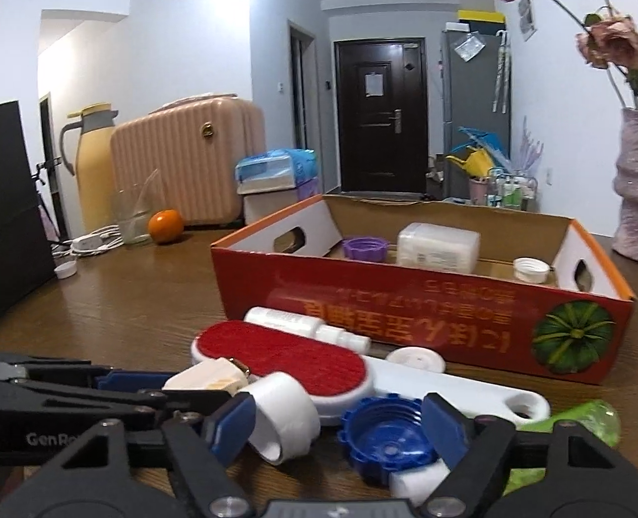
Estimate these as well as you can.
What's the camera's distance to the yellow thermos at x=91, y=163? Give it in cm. 69.6 cm from the camera.
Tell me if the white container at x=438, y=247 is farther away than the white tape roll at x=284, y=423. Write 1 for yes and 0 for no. 1
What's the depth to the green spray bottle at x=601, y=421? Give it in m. About 0.138 m from the camera.
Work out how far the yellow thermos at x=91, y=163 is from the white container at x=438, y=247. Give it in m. Best guess: 0.741 m.
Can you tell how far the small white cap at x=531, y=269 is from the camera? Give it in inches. Roughly 14.1 in.
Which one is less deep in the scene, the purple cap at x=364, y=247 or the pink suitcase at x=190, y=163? The purple cap is closer to the camera.
